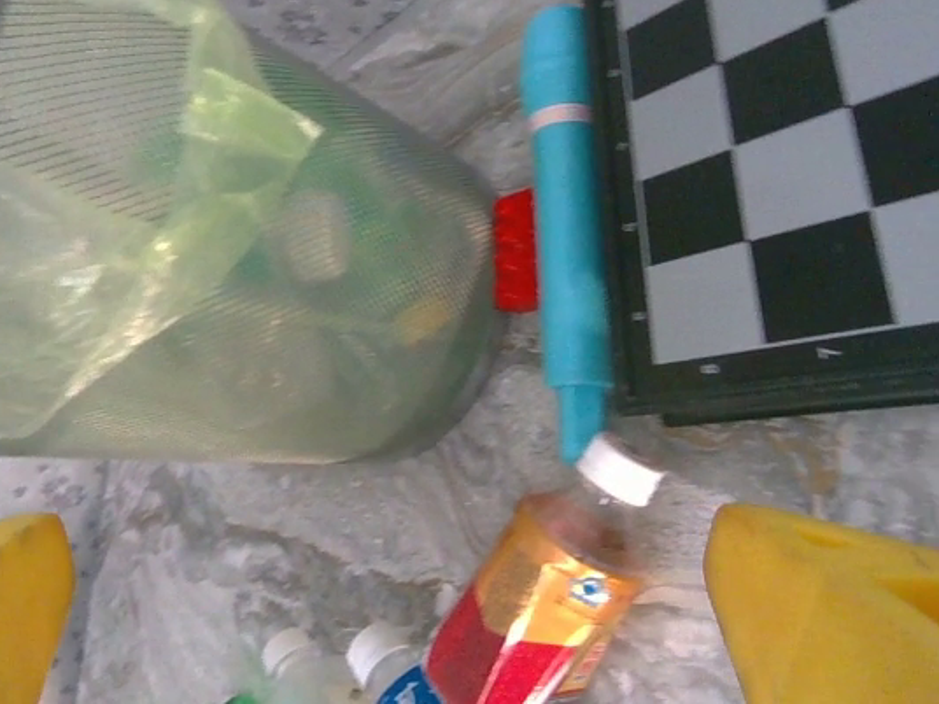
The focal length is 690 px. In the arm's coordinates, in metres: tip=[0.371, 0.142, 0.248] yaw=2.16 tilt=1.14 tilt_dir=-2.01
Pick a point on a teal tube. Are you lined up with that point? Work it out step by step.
Teal tube: at (557, 74)
Going straight down, the gripper lands at: (858, 571)
Error right in the picture ≈ -0.066 m
Error up in the picture ≈ 0.236 m
Picture right, in the arm's axes = (cos(yaw), sin(yaw)) = (cos(2.16), sin(2.16)) = (-0.556, 0.831)
Picture up, in the arm's axes = (-sin(yaw), cos(yaw)) = (-0.831, -0.556)
Move = error right × picture right + error up × picture up = -0.066 × (-0.556, 0.831) + 0.236 × (-0.831, -0.556) = (-0.159, -0.186) m
New position = tip + move = (0.371, 0.142) + (-0.159, -0.186) = (0.212, -0.044) m
Distance to move = √((-0.159)² + (-0.186)²) = 0.245 m
Lined up (within 0.02 m)? 0.245 ≥ 0.02, so no
